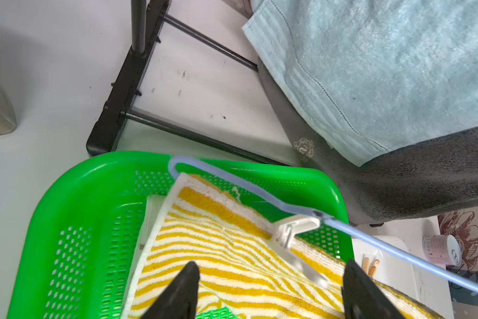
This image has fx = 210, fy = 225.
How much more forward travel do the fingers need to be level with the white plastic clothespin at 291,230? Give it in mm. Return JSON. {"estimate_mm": 45}
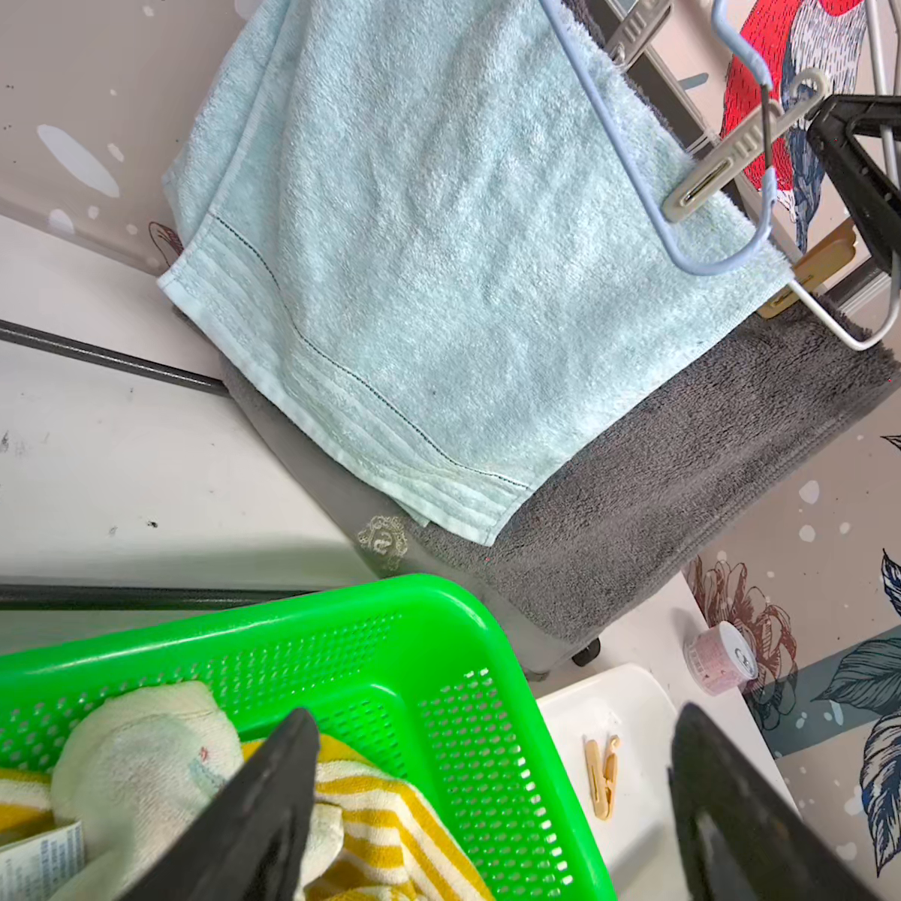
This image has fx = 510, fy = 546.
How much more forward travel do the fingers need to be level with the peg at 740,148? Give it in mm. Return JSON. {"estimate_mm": 199}
